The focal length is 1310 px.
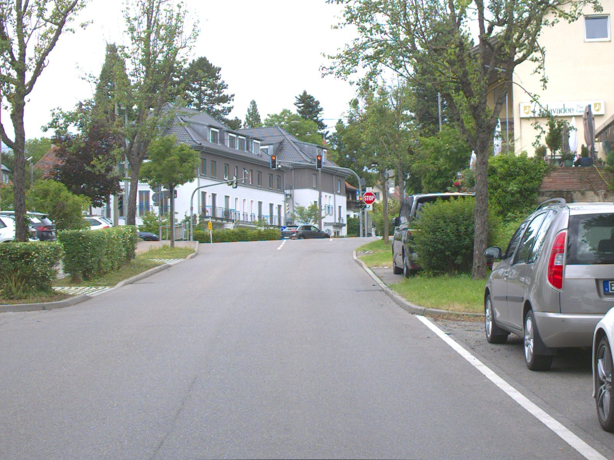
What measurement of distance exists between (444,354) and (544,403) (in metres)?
3.58

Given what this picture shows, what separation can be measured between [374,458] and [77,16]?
15273 millimetres

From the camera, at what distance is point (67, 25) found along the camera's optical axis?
22.1m

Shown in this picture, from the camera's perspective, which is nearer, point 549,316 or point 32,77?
point 549,316

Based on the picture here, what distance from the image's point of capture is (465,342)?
1561cm

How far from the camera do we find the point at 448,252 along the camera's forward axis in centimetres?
2477

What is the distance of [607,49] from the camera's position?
55577mm

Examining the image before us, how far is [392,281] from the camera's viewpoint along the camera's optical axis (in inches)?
1129

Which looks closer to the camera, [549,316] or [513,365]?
[549,316]

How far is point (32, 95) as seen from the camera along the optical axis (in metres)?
22.5

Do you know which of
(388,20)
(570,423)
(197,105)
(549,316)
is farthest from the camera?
(197,105)

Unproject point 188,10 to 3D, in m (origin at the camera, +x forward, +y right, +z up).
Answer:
(37.64, -3.39, 6.25)

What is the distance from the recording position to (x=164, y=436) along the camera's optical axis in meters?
8.98

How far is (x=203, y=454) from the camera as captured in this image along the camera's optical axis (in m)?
8.29

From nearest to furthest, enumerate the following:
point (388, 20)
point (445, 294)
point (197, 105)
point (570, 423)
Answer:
point (570, 423) < point (445, 294) < point (388, 20) < point (197, 105)

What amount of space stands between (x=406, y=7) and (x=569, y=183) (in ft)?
63.6

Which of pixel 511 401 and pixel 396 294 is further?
pixel 396 294

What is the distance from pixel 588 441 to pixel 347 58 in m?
16.4

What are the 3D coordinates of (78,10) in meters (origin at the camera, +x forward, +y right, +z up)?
(22.19, -3.86, 3.69)

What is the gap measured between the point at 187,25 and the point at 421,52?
1663cm

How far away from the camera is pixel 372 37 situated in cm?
2299

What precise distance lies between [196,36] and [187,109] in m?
2.21

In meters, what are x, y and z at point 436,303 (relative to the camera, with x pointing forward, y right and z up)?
(20.10, 1.98, -1.11)
